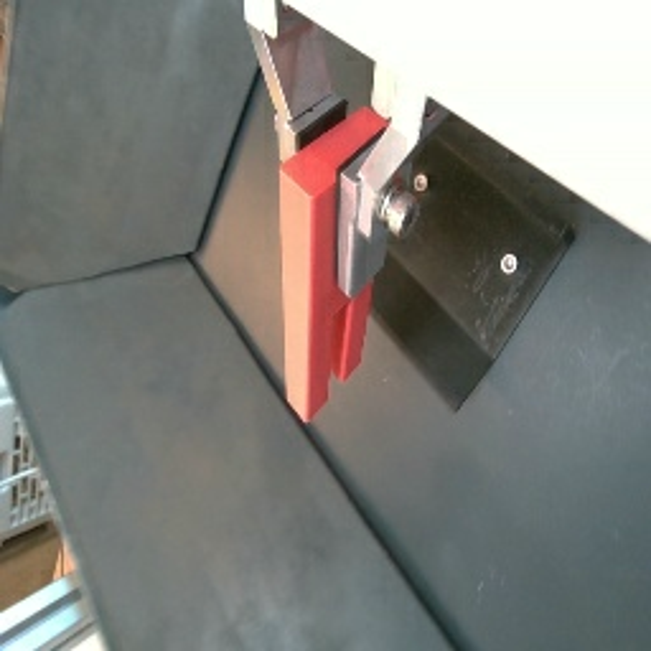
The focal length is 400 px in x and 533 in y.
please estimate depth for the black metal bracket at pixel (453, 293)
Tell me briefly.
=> It's 0.283 meters away.
